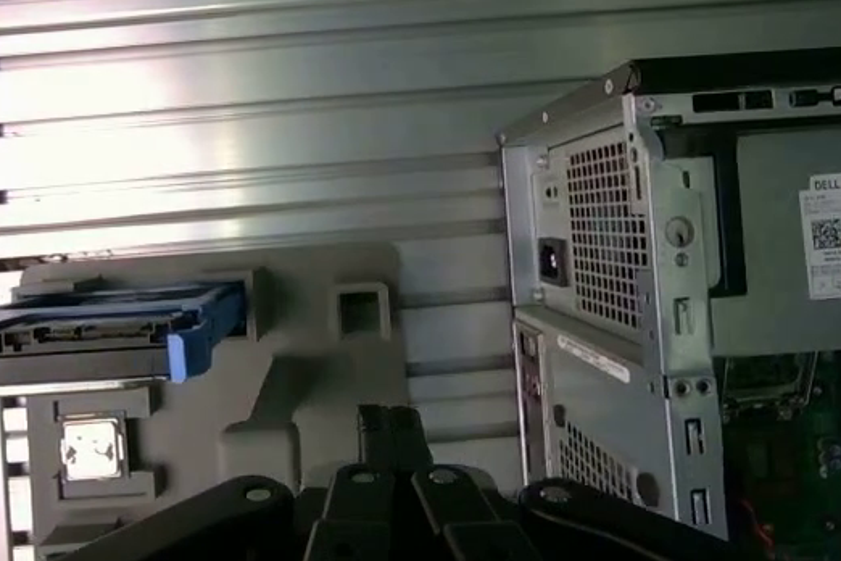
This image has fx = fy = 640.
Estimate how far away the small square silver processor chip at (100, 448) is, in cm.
35.7
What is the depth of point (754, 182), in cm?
21.7
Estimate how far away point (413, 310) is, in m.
0.372
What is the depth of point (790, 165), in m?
0.217
